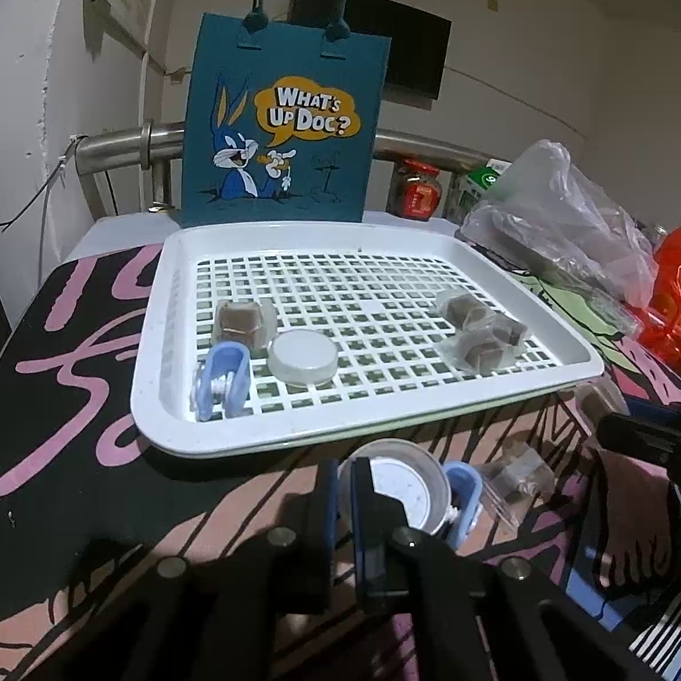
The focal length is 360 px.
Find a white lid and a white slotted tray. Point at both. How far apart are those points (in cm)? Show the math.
White lid: pixel (302, 355), depth: about 19.4 cm
White slotted tray: pixel (366, 285), depth: about 30.0 cm
Gap across the image: about 7.9 cm
Depth gap = 30.0 - 19.4 = 10.6 cm
Straight-line distance = sqrt(gap across the image^2 + depth gap^2) = sqrt(7.9^2 + 10.6^2) = 13.2 cm
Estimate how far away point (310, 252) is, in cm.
33.6
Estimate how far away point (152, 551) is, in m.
0.120
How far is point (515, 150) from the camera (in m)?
1.641
